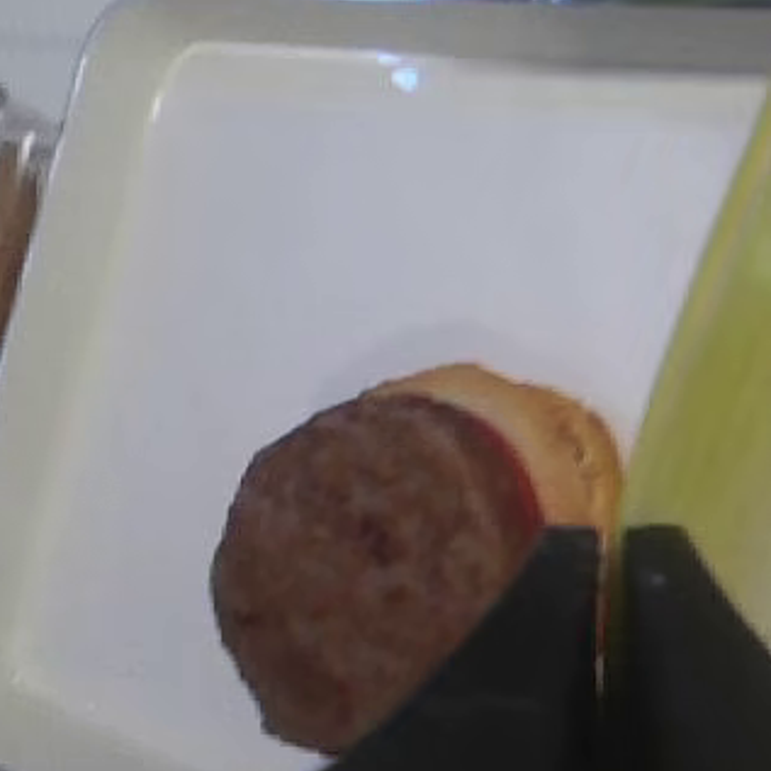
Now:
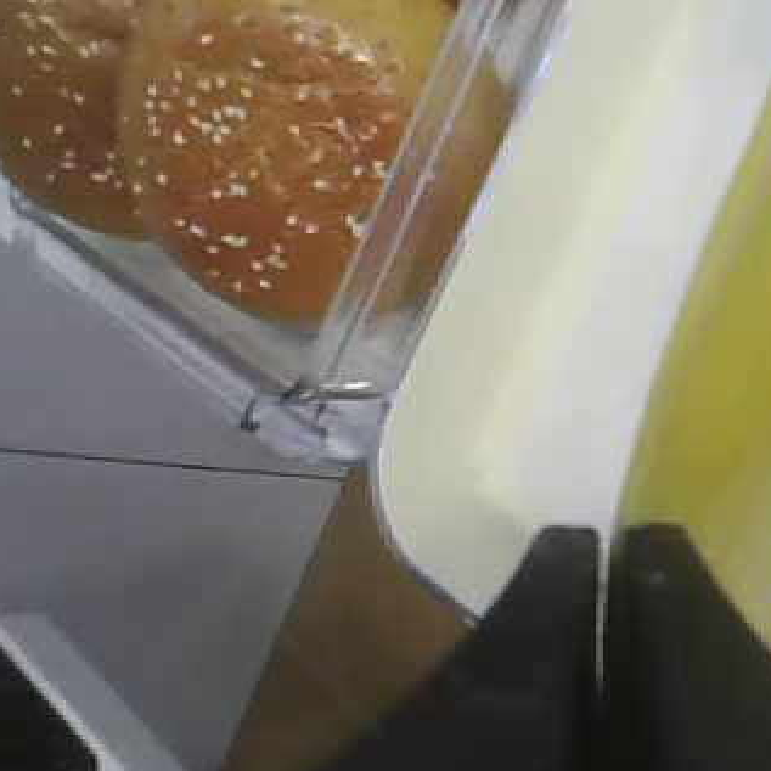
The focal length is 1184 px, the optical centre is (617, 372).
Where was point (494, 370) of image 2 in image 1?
[9, 599]
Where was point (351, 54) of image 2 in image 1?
out of view
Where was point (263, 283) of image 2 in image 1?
out of view
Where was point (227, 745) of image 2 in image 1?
out of view
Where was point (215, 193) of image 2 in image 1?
out of view
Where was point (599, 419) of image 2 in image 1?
[82, 614]
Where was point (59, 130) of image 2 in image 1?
out of view
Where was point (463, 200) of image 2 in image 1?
out of view
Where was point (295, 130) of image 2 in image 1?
out of view
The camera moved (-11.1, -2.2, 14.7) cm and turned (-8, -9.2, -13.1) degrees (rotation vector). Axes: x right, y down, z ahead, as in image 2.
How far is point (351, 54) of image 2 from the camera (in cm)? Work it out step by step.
In image 1: out of view, so can't triangulate
Depth ≈ 26.0 cm
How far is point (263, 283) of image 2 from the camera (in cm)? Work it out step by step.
In image 1: out of view, so can't triangulate
Depth ≈ 27.9 cm
